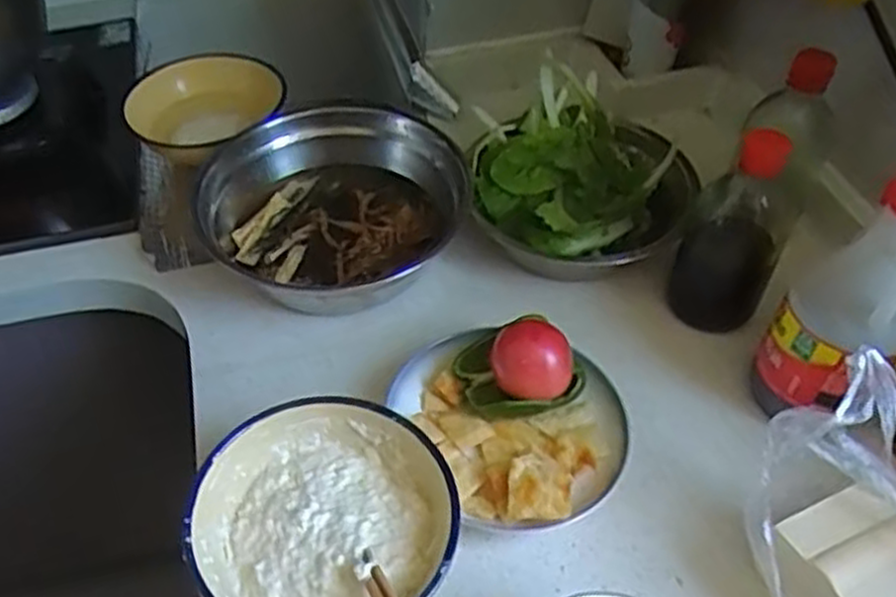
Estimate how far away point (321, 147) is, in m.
0.700
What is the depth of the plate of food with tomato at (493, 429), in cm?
59.1
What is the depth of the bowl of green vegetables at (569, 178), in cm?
72.6
